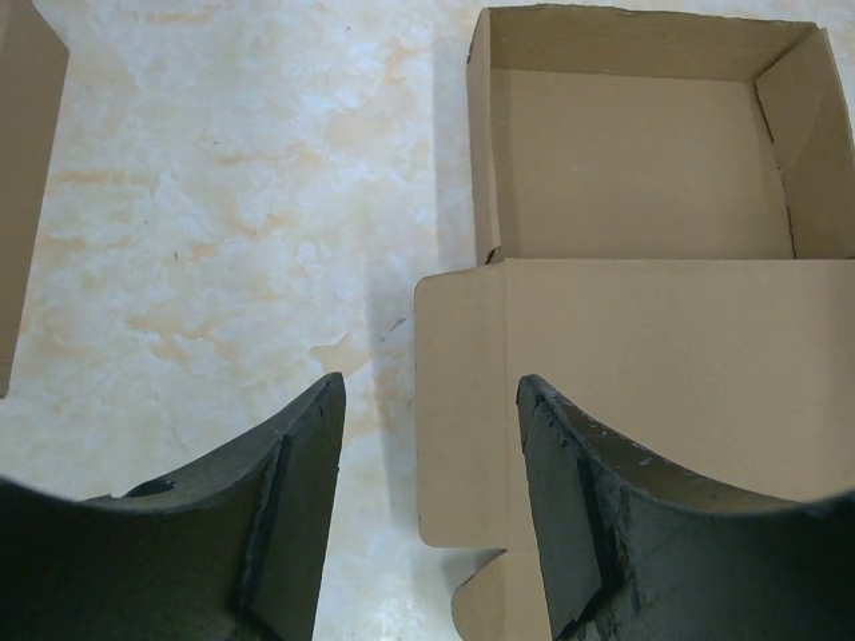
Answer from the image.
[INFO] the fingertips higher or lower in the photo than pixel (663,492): higher
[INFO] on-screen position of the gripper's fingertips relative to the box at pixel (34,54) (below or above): below
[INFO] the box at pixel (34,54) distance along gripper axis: 0.281 metres
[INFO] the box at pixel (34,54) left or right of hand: left
